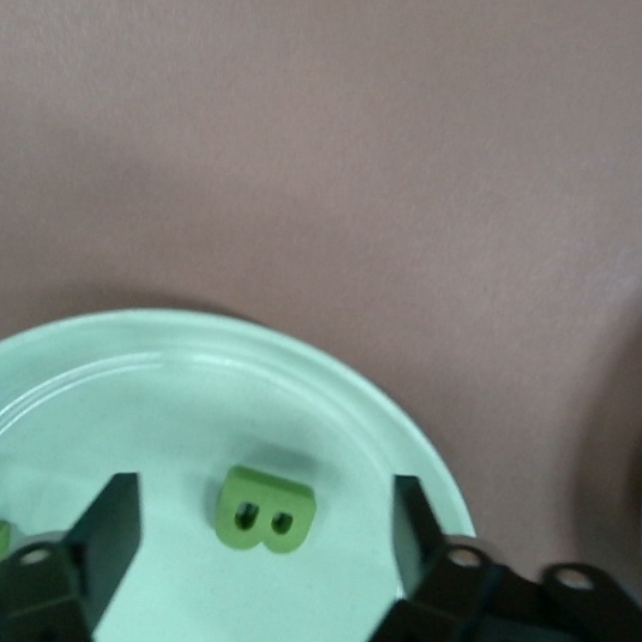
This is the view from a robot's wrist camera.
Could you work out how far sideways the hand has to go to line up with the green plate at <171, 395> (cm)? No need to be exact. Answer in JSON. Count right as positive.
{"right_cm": -3}
